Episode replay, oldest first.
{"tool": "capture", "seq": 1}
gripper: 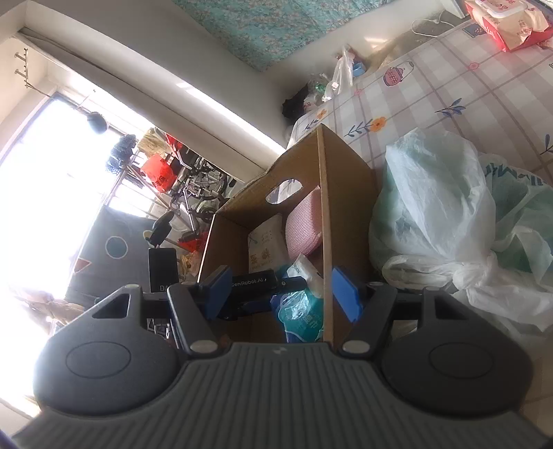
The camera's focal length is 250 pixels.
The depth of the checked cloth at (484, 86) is 26.4 centimetres.
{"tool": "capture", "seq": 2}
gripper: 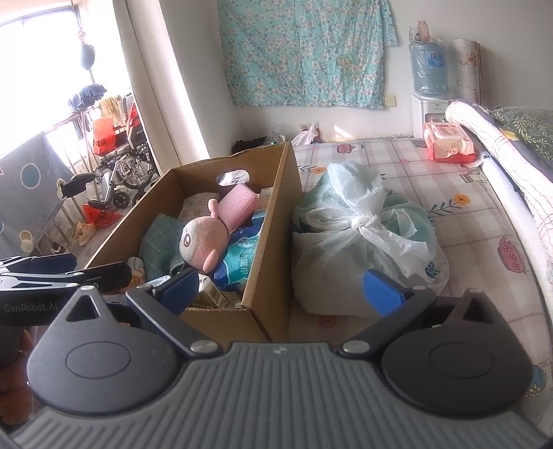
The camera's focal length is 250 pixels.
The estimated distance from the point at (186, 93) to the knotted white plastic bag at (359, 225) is 162.2 centimetres.
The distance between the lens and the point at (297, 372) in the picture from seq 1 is 4.9 centimetres.
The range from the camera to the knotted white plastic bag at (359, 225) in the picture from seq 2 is 28.8 centimetres.
